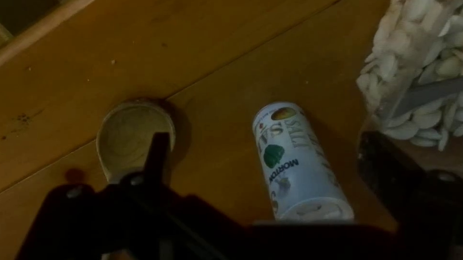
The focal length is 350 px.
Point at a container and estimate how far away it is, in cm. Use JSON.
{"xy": [306, 195], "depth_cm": 18.7}
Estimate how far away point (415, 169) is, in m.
0.13
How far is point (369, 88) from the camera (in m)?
0.22
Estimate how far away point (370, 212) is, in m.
0.31
